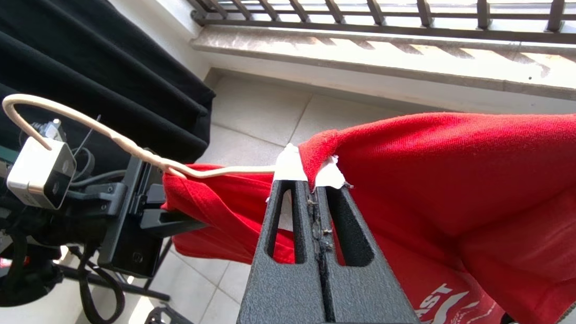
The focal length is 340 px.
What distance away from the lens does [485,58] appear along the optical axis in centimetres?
82.5

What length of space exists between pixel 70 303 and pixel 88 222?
1548 millimetres

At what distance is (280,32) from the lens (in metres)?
1.234

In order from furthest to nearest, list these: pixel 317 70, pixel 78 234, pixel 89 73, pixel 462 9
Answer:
pixel 317 70 > pixel 462 9 > pixel 89 73 > pixel 78 234

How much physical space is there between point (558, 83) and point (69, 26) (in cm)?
95.1

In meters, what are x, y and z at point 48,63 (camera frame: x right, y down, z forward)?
(-0.367, -0.152, 0.512)

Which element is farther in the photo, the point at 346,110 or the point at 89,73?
the point at 346,110

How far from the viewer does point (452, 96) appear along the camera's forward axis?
3.181 ft

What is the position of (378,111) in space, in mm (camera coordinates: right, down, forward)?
(328, -184, 1252)

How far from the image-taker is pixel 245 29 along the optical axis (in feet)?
4.419

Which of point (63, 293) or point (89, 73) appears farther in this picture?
point (63, 293)

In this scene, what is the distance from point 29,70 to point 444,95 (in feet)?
3.151

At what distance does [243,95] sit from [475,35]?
1066 millimetres

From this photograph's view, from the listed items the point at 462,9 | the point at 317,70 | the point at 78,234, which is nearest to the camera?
the point at 78,234

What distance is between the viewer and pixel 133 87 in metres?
0.672

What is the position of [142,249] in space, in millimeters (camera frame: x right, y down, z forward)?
(-126, 76, 289)

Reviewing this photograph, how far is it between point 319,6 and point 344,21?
0.129 metres

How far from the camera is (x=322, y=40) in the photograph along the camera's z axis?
3.670 ft

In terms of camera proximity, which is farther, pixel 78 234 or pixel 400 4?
pixel 400 4

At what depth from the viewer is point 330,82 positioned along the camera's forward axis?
4.153 ft

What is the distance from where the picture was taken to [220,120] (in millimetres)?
1672

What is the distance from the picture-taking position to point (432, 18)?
34.20 inches

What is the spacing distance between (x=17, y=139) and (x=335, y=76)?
3.107ft
